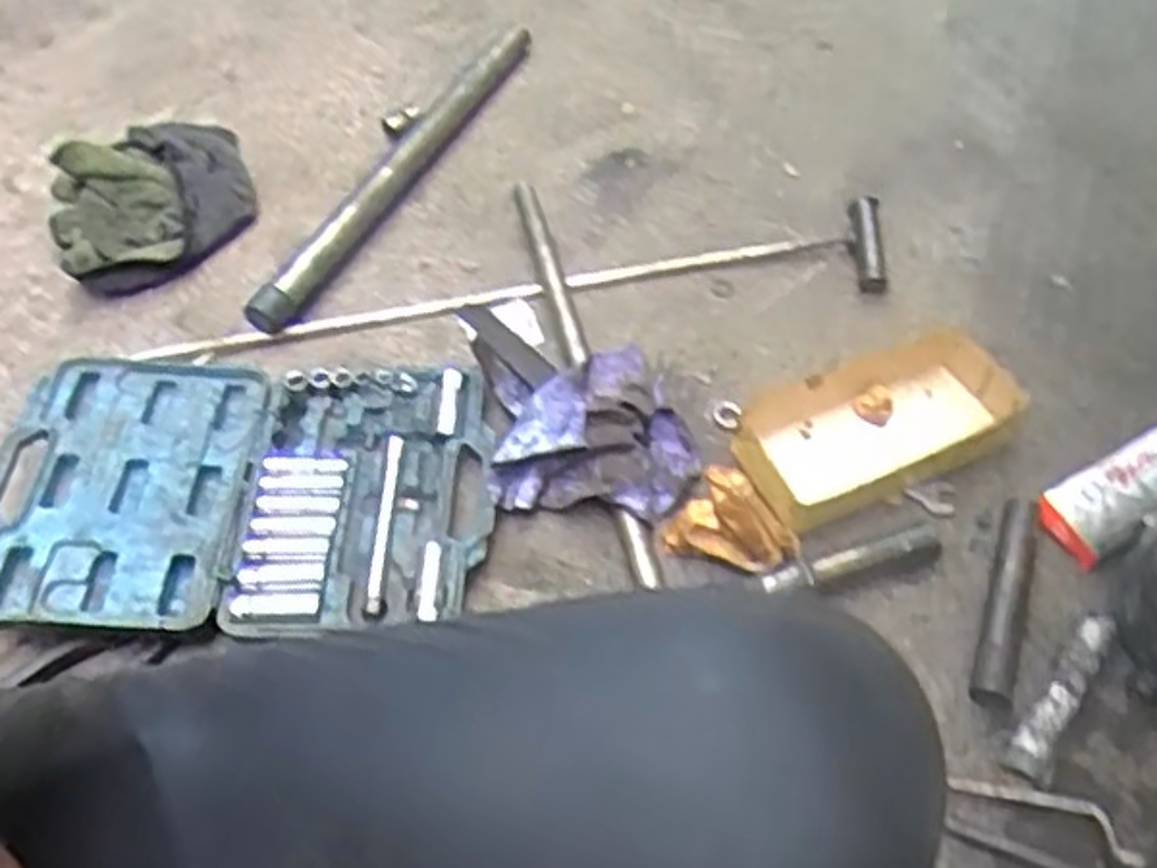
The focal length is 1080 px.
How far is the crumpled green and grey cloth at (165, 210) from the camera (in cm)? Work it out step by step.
Edges: (49, 215), (257, 214)
Actual span ≈ 19.9 cm
Apparent span = sqrt((257 - 49)^2 + (215 - 214)^2) = 208 px
Depth = focal length * actual span / apparent span = 1080 * 19.9 / 208 = 103.3 cm
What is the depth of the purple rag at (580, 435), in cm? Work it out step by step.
Edges: (491, 466), (702, 466)
Actual span ≈ 16.7 cm
Apparent span = 702 - 491 = 211 px
Depth = focal length * actual span / apparent span = 1080 * 16.7 / 211 = 85.5 cm
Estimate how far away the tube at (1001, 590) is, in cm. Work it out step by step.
Edges: (1026, 498), (986, 704)
Actual span ≈ 14.7 cm
Apparent span = sqrt((1026 - 986)^2 + (704 - 498)^2) = 210 px
Depth = focal length * actual span / apparent span = 1080 * 14.7 / 210 = 75.6 cm
